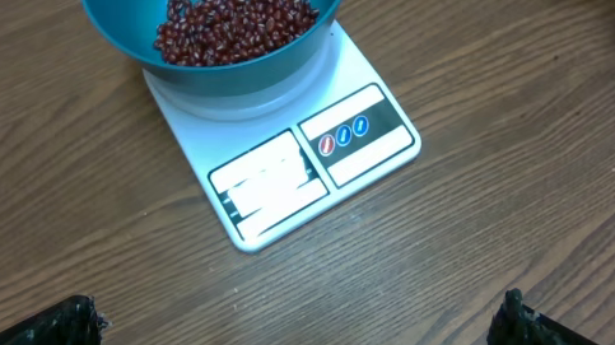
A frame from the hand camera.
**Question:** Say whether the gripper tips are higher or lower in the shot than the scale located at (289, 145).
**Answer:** Lower

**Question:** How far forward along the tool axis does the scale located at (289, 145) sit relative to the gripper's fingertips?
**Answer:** 202 mm

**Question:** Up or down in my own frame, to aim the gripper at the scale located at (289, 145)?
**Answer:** Down

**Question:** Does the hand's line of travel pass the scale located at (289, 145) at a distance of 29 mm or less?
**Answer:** No

